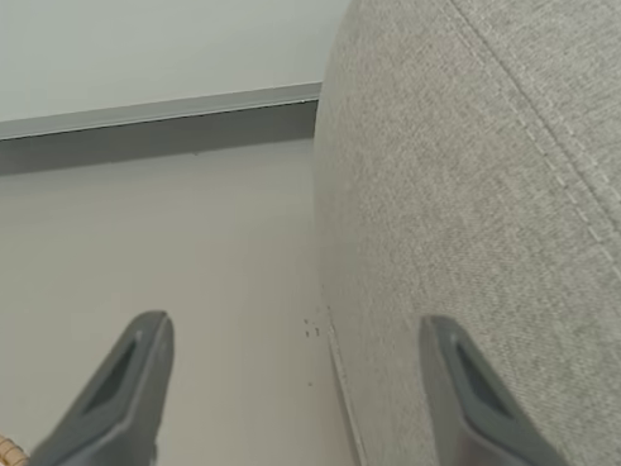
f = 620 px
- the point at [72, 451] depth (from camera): 0.076 m
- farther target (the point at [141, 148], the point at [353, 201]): the point at [141, 148]
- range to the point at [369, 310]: 0.253 m
